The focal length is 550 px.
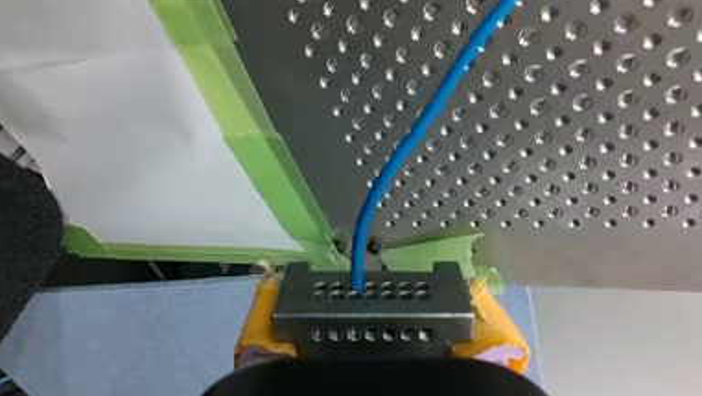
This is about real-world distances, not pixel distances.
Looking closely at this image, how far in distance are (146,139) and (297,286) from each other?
32.4 cm

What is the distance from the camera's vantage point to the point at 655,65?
0.247 meters

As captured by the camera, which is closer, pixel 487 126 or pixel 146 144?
pixel 487 126

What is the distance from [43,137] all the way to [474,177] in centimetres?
36.0

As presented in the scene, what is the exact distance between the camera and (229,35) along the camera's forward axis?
0.308 meters

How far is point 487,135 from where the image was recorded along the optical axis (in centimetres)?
30.5

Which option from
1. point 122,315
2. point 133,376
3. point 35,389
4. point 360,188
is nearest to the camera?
point 360,188

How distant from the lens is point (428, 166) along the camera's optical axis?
0.337 meters

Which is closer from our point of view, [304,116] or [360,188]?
[304,116]

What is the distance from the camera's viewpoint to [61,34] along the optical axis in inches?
14.12

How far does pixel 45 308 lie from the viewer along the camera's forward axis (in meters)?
0.582

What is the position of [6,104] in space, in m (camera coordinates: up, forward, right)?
(0.075, 0.456, -0.276)

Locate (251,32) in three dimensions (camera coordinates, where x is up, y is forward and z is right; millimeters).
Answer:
(88, 301, -53)

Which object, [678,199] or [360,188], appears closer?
[678,199]

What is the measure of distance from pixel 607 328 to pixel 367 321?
40.3cm

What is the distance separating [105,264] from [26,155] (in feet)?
0.474

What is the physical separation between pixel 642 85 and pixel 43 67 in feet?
1.232

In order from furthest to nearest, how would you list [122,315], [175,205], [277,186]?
1. [122,315]
2. [175,205]
3. [277,186]

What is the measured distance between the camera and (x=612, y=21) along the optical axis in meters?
0.239

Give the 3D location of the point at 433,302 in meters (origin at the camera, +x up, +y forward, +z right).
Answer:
(-0.021, 0.111, 0.017)

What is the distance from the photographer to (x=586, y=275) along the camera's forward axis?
14.55 inches

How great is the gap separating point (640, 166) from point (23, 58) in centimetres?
40.4

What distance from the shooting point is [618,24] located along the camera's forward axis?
0.240 metres
